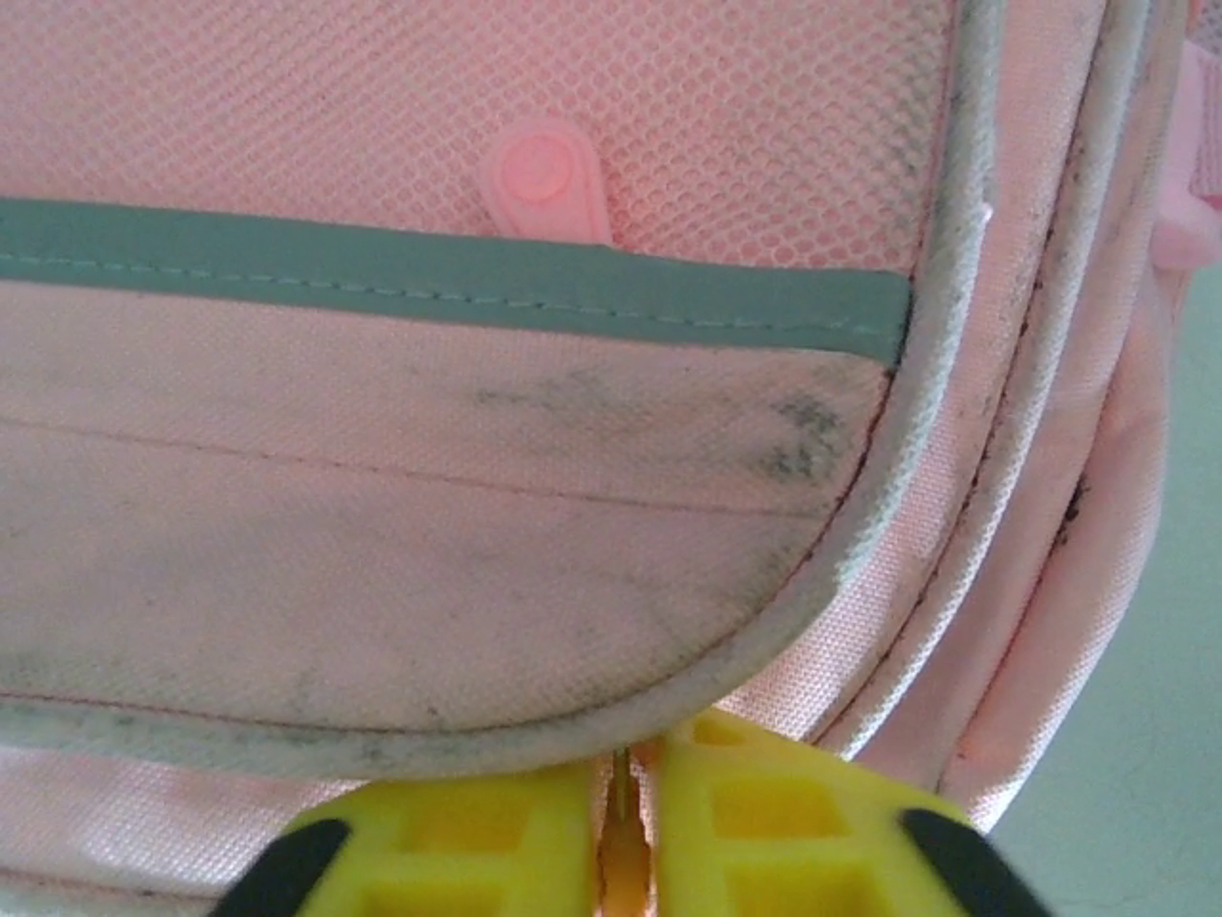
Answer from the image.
[request] How far does the pink plastic buckle @ (541, 180) lie from the point of view of this shot? (Unit: mm) Reply in plain English.
[reply] Maybe 83 millimetres.
[request] At what distance from the camera does the backpack @ (520, 383) appear? (Unit: mm) Reply in plain English.
[reply] That's 82 millimetres.
[request] Tell me how far into the scene the grey strip @ (287, 262) sits, measured from the camera. (Unit: mm) Reply in plain English.
[reply] 85 millimetres, roughly.
[request] Could you tell me the width of the pink plastic buckle @ (541, 180)? (Unit: mm) Reply in plain English.
[reply] About 14 millimetres.
